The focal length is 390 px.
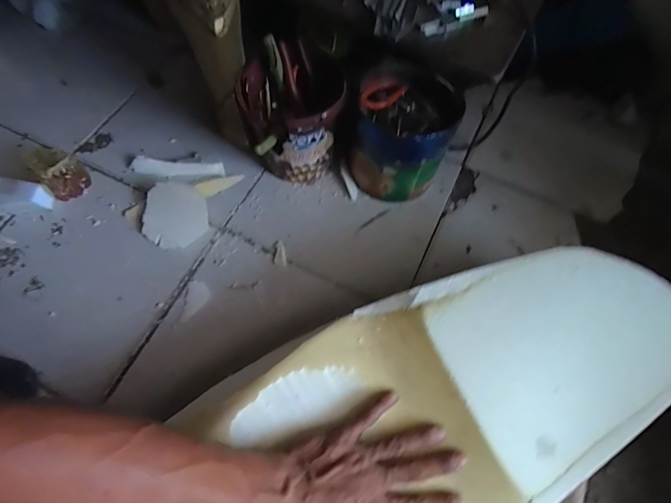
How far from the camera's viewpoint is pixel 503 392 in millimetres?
408

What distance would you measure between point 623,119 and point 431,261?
47.6 centimetres

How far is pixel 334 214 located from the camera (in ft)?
2.056

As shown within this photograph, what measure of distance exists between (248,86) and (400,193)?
10.82 inches

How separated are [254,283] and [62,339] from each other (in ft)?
0.855

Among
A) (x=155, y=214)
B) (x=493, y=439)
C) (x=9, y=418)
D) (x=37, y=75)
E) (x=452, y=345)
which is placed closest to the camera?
(x=9, y=418)

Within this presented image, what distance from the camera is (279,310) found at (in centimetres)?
56.1

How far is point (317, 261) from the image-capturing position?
59.4 centimetres

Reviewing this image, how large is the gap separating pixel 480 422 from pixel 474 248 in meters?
0.293

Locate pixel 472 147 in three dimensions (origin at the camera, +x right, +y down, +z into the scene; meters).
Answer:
(0.242, -0.184, 0.690)

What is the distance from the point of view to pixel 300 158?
1.930 feet

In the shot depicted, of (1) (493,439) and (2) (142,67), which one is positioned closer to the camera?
(1) (493,439)

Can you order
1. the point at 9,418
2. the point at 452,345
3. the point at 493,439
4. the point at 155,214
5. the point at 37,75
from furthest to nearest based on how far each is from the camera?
the point at 37,75 > the point at 155,214 > the point at 452,345 > the point at 493,439 > the point at 9,418

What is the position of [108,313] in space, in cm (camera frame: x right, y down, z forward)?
(-31.4, 8.5, 53.9)

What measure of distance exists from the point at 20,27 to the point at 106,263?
0.513 meters

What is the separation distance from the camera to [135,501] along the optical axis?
0.249m

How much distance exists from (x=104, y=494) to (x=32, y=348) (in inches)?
14.89

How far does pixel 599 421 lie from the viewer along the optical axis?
0.395 meters

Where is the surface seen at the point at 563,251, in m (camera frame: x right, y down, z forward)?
(0.273, 0.000, 0.466)

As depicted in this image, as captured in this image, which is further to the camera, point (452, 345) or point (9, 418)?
point (452, 345)

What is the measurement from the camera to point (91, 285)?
0.555 metres

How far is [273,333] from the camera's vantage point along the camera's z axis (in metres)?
0.548

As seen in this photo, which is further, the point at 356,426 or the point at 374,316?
the point at 374,316
